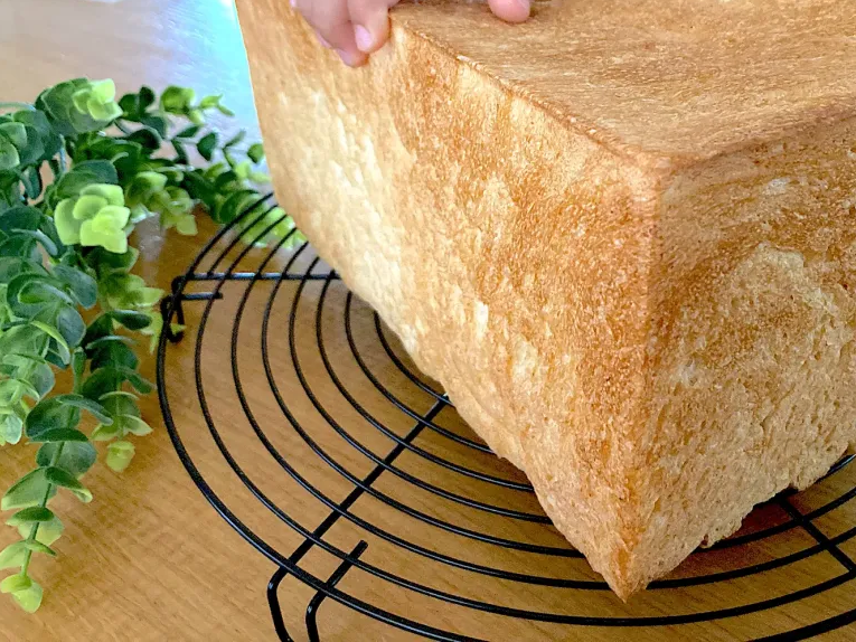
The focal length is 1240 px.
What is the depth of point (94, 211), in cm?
43.8
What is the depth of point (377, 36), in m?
0.378
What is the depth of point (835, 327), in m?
0.352
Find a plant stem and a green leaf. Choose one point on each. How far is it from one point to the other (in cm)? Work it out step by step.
Plant stem: pixel (44, 504), depth ≈ 39.6 cm
Green leaf: pixel (84, 178), depth ≈ 45.1 cm
Offset in the image plane ≈ 10.7 cm
Depth offset = 45.1 - 39.6 = 5.5 cm
Distance = sqrt(offset in the image plane^2 + depth offset^2) = sqrt(10.7^2 + 5.5^2) = 12.0 cm
